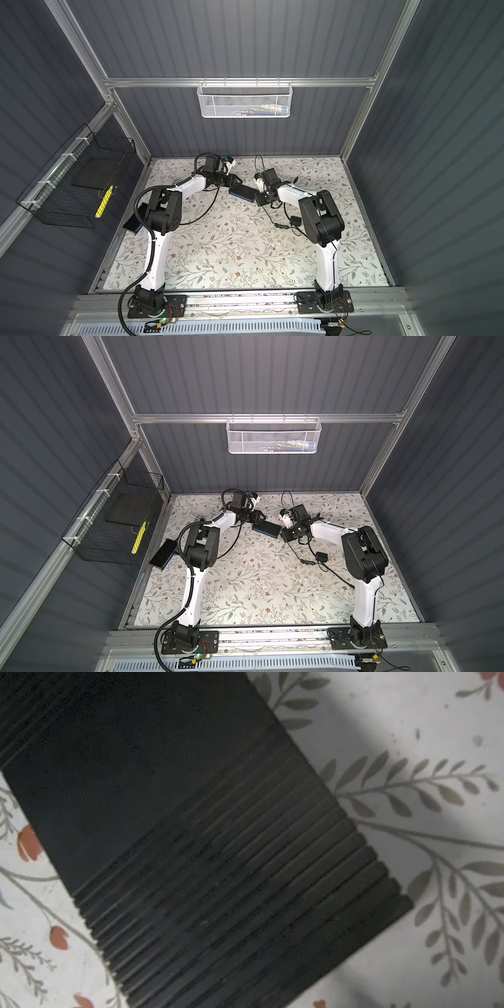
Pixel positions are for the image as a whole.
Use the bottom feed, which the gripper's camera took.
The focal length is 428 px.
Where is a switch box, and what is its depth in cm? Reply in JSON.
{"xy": [158, 819], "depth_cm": 10.2}
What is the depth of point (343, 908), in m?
0.091
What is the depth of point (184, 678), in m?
0.103
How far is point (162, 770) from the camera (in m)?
0.102
